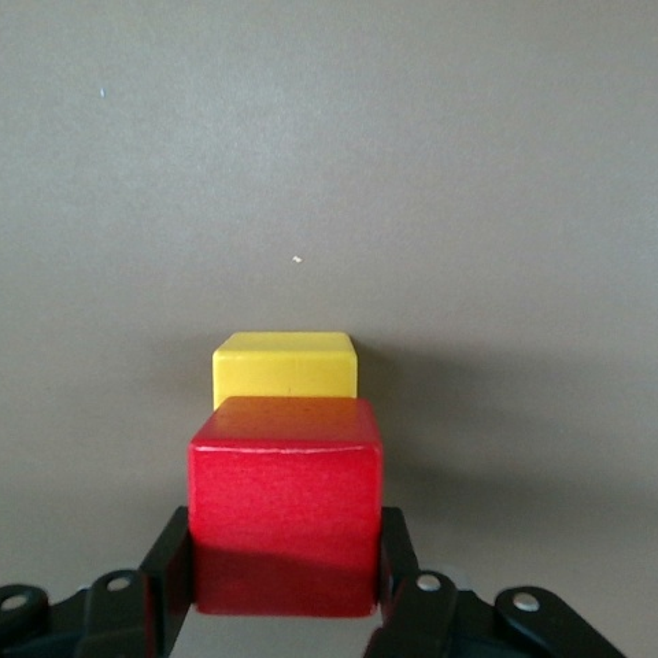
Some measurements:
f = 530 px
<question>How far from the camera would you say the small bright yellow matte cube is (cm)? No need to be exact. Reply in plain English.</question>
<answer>The small bright yellow matte cube has a depth from the camera of 18 centimetres.</answer>
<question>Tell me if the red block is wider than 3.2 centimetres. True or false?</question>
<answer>true</answer>
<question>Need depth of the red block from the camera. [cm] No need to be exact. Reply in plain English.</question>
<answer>Looking through the camera, the red block is about 14 centimetres away.</answer>
